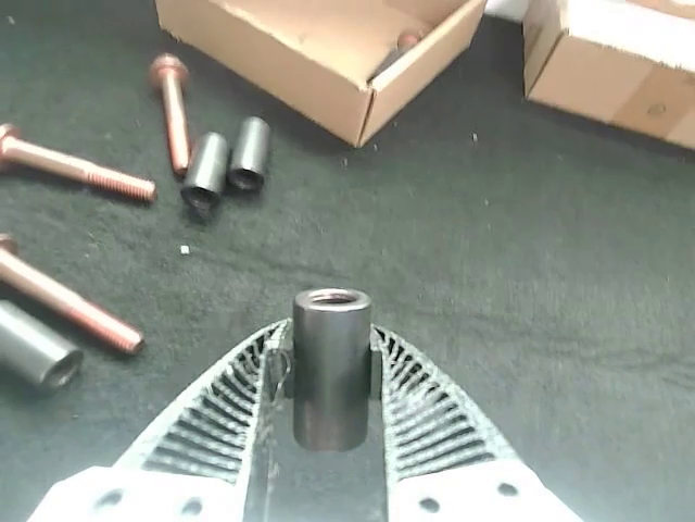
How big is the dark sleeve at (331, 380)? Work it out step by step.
Actual size ≈ 3.9 cm
Edge pixels: (330, 450), (333, 288)
Apparent size = √((333 − 330)² + (450 − 288)²) = 162 px
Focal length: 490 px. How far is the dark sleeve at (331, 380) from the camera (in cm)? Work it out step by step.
Distance = focal length × actual size / apparent size = 490 × 3.9 / 162 = 11.8 cm
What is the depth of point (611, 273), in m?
0.265
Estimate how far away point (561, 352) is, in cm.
23.1
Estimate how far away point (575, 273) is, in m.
0.260
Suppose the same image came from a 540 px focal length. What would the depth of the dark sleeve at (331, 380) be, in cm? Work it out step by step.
Distance = focal length × actual size / apparent size = 540 × 3.9 / 162 = 13.0 cm
